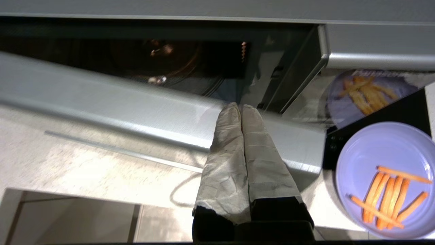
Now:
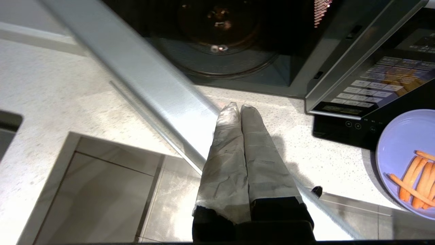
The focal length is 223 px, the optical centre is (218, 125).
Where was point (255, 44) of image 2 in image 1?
[196, 70]
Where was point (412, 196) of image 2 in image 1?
[376, 217]
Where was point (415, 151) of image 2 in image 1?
[377, 167]
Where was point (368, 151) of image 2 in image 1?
[330, 171]
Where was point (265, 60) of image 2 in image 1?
[208, 88]
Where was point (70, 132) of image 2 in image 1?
[7, 189]
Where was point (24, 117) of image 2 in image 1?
out of view
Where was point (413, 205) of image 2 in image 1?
[377, 226]
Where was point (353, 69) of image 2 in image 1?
[285, 109]
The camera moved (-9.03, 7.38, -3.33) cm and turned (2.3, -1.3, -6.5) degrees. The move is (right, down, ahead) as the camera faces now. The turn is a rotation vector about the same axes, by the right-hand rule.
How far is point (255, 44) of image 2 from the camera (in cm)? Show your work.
In image 1: (196, 70)
Lens distortion: small
With the camera's turn undone = (196, 70) rotated by (-2.3, 1.3, 6.5) degrees = (207, 78)
Parallax in x = 207 - 255 = -48 px
Pixels from centre = 207 - 218 = -11 px
Depth = (focal length · move right - pixels from centre · move ahead) / parallax = (223 · (-9.03) - (-11) · (-3.33)) / (-48) = (-2013.69 - 36.63) / (-48) = -2050.32 / (-48) = 42.7 cm
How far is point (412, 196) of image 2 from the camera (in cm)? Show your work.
In image 1: (376, 217)
Lens distortion: small
With the camera's turn undone = (376, 217) rotated by (-2.3, 1.3, 6.5) degrees = (374, 248)
Parallax in y = 248 - 196 = 52 px
Pixels from centre = 248 - 125 = 123 px
Depth = (focal length · move down - pixels from centre · move ahead) / parallax = (223 · 7.38 - 123 · (-3.33)) / 52 = (1645.74 - (-409.59)) / 52 = 2055.33 / 52 = 39.5 cm
